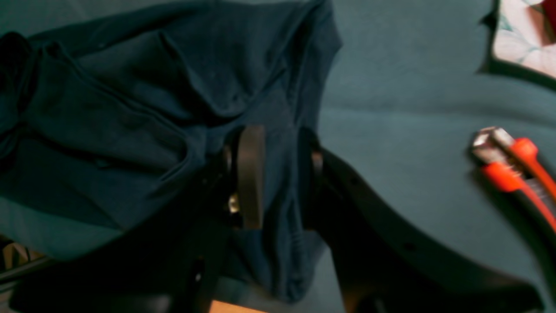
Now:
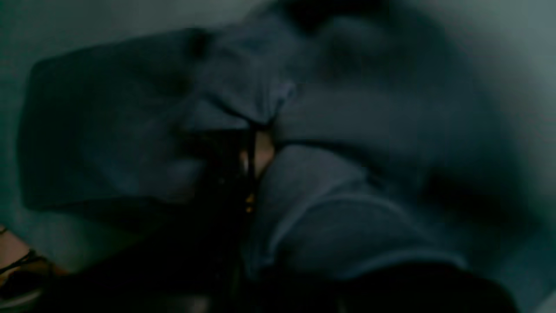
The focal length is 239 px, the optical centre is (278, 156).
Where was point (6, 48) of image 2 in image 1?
out of view
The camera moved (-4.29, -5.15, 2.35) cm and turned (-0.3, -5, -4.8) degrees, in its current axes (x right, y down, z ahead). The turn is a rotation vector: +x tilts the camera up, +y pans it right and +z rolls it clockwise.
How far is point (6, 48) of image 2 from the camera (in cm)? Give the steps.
Match in image 1: out of view, so can't triangulate
Depth: about 24.6 cm
